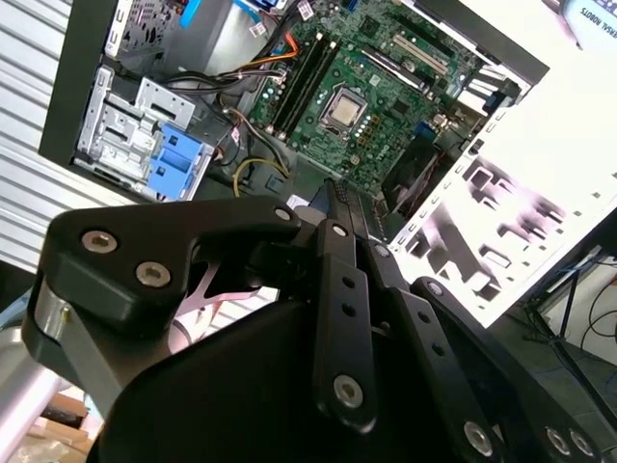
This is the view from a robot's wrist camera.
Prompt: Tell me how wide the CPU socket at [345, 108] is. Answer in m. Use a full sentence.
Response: The real width of the CPU socket at [345, 108] is roughly 0.05 m.

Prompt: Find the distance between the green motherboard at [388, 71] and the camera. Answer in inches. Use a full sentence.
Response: Measured from the camera, the green motherboard at [388, 71] is 18 in away.

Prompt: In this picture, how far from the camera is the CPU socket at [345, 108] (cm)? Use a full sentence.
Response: The camera sees the CPU socket at [345, 108] at a depth of 55 cm.

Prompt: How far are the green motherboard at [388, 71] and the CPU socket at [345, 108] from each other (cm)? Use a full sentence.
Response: The Euclidean distance from the green motherboard at [388, 71] to the CPU socket at [345, 108] measures 10 cm.

